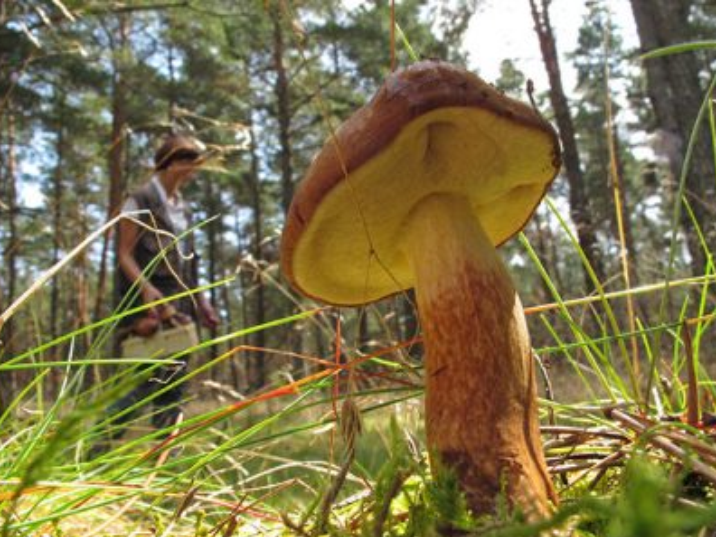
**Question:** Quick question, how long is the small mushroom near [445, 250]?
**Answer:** ~114 mm

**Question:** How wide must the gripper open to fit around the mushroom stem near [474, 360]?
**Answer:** ~25 mm

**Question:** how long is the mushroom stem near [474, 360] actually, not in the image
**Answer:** ~82 mm

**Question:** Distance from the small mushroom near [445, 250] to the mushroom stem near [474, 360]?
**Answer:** ~32 mm

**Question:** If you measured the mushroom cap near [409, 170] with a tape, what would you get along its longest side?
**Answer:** ~77 mm

